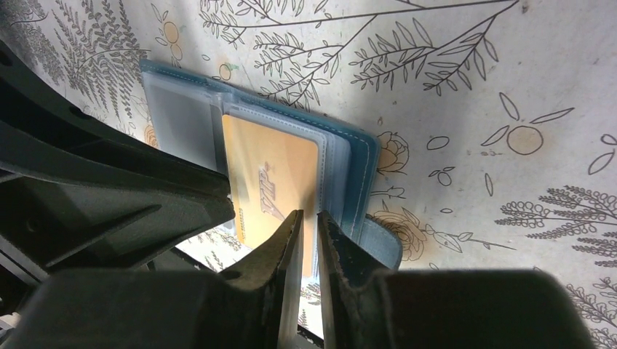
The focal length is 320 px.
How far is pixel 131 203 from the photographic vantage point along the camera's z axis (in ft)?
0.459

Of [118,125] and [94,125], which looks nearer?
[94,125]

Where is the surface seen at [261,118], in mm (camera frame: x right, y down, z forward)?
(-23, -28, 145)

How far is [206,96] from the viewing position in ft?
0.536

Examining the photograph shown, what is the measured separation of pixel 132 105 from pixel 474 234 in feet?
0.784

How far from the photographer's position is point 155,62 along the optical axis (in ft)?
0.626

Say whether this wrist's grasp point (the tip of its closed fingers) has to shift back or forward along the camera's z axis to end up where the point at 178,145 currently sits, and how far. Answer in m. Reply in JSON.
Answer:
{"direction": "forward", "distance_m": 0.051}

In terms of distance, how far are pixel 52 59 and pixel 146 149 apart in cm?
22.7

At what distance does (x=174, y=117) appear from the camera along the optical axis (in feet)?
0.625

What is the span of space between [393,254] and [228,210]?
0.275ft

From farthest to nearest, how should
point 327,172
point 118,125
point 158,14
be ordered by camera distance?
point 118,125, point 158,14, point 327,172

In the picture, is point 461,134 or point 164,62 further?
point 164,62

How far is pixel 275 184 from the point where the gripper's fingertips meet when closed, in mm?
24

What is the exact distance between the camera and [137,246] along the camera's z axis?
0.504 ft

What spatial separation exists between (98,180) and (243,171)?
6.4 cm

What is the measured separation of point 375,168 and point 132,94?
19.2 cm

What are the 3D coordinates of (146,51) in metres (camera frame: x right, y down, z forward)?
(-0.101, -0.078, 0.191)

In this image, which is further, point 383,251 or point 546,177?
point 383,251

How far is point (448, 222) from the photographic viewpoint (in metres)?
0.121

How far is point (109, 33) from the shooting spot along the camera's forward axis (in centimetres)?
20.8

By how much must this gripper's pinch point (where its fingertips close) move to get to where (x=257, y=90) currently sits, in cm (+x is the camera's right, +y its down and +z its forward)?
(-2.5, -6.0, 0.0)

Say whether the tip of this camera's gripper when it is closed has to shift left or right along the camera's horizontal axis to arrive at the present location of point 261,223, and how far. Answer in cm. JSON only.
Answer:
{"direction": "left", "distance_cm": 2.7}

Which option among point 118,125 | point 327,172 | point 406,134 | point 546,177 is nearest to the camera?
point 546,177

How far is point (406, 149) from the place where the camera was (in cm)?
11.8

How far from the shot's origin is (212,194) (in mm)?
159

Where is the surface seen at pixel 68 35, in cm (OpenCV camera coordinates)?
(-19.3, -11.3, 24.6)

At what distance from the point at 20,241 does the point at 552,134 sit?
19.0cm
